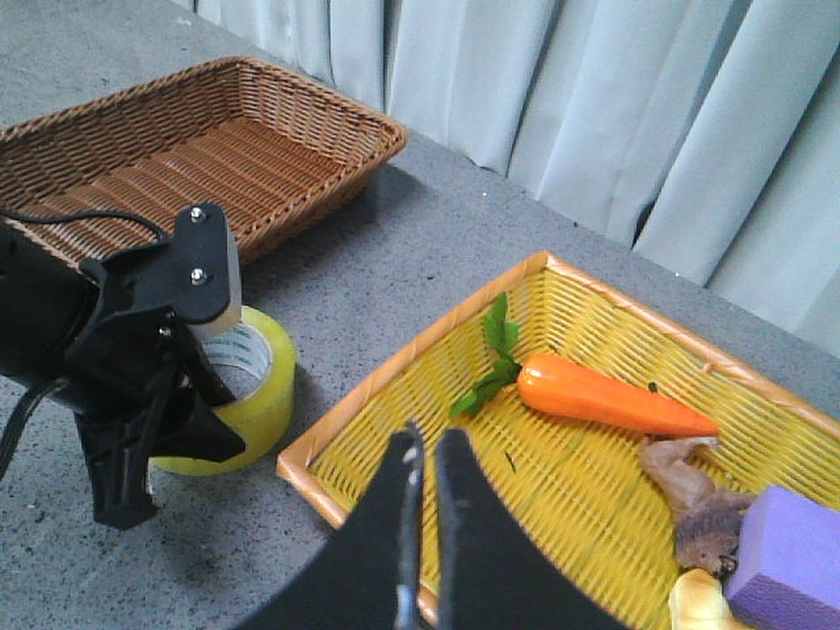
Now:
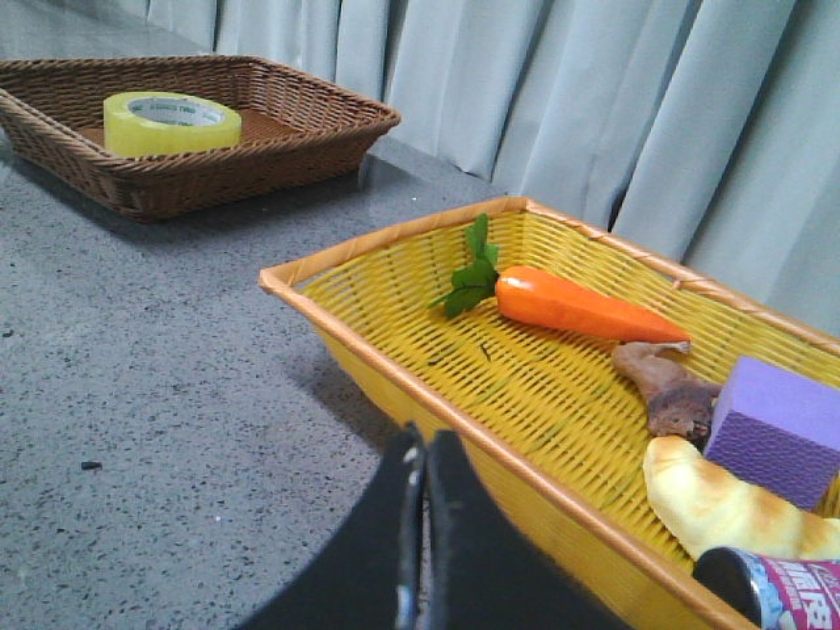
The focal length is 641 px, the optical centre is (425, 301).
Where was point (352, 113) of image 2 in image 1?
[353, 126]
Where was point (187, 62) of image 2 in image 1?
[169, 83]
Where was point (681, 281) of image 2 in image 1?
[712, 364]
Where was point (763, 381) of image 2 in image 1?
[792, 522]
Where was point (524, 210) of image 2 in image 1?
[545, 269]
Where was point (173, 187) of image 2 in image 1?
hidden
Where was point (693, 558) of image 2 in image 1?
out of view
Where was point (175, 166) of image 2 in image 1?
hidden
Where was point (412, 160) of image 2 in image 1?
[421, 159]
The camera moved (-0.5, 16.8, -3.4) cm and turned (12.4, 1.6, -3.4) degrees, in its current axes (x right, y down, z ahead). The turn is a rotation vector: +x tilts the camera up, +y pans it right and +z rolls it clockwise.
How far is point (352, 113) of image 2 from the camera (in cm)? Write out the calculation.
In image 1: (353, 126)
Lens distortion: small
With the camera's turn undone = (353, 126) rotated by (-12.4, -1.6, 3.4) degrees = (344, 264)
Shift in y = 264 − 113 = 151 px
Pixels from centre = 264 − 301 = -37 px
Depth = (focal length × move down − pixels from centre × move ahead) ÷ shift = (641 × 16.8 − (-37) × (-3.4)) ÷ 151 = (10768.8 − 125.8) ÷ 151 = 10643 ÷ 151 = 70.5 cm
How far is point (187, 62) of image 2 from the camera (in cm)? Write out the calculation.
In image 1: (169, 83)
Lens distortion: small
With the camera's turn undone = (169, 83) rotated by (-12.4, -1.6, 3.4) degrees = (170, 213)
Shift in y = 213 − 62 = 151 px
Pixels from centre = 213 − 301 = -88 px
Depth = (focal length × move down − pixels from centre × move ahead) ÷ shift = (641 × 16.8 − (-88) × (-3.4)) ÷ 151 = (10768.8 − 299.2) ÷ 151 = 10469.6 ÷ 151 = 69.3 cm
